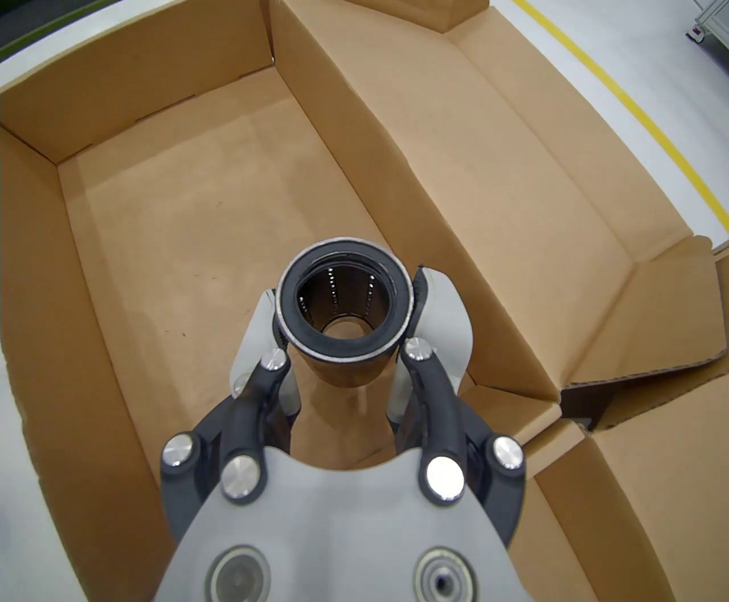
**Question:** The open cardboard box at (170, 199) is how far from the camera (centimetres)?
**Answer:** about 20.1 cm

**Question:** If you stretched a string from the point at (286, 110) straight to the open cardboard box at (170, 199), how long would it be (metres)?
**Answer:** about 0.117 m

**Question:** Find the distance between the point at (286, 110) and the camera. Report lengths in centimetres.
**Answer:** about 22.1 cm

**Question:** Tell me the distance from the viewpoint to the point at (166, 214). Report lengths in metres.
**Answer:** about 0.198 m

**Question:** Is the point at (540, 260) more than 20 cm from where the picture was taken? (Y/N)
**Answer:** N

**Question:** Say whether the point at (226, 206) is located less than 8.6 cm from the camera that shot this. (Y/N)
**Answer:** N

